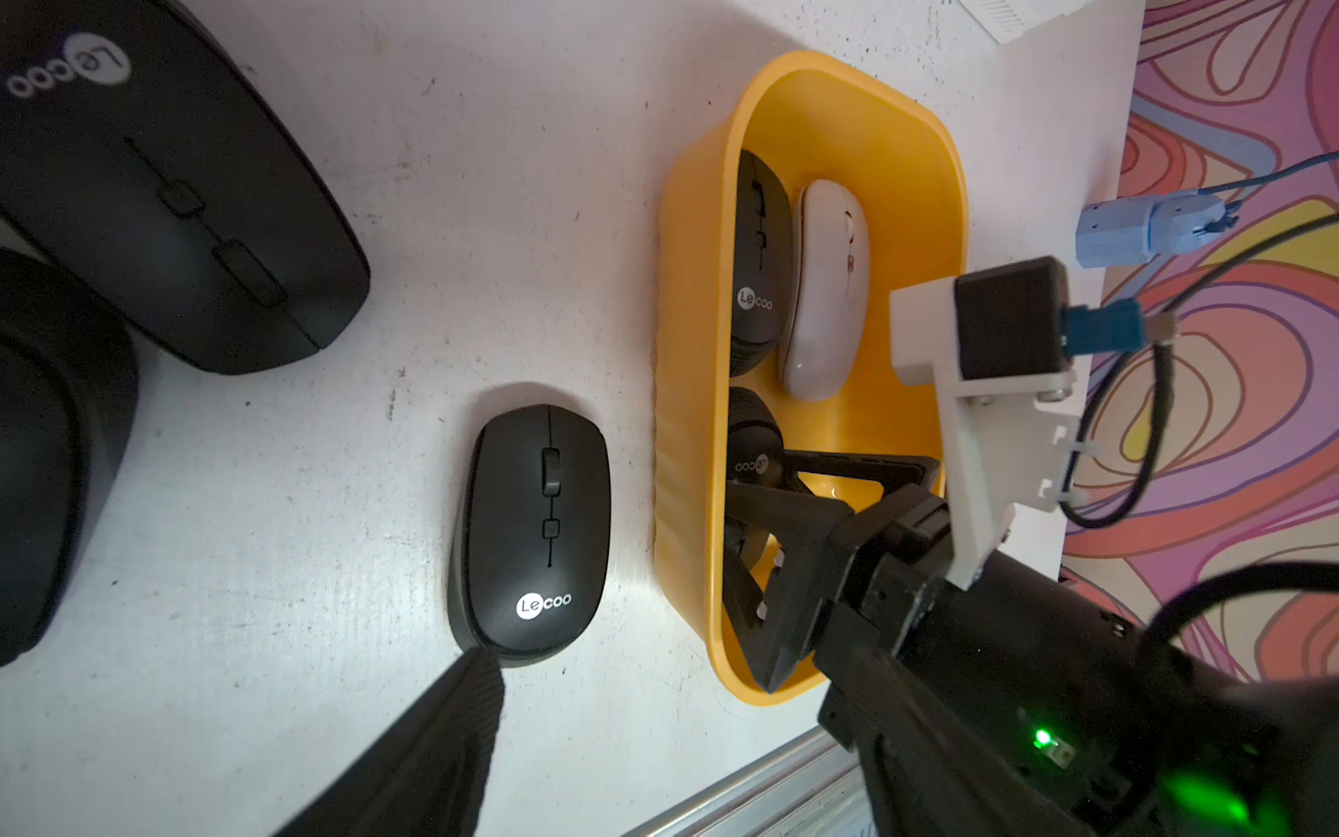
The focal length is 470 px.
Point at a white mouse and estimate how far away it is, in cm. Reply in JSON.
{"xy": [820, 341], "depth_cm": 24.8}
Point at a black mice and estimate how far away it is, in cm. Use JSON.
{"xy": [532, 533], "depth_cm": 17.0}
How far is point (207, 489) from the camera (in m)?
0.14
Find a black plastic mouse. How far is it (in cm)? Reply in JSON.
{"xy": [764, 234], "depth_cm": 21.1}
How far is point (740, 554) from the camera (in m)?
0.20
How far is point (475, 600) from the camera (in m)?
0.16
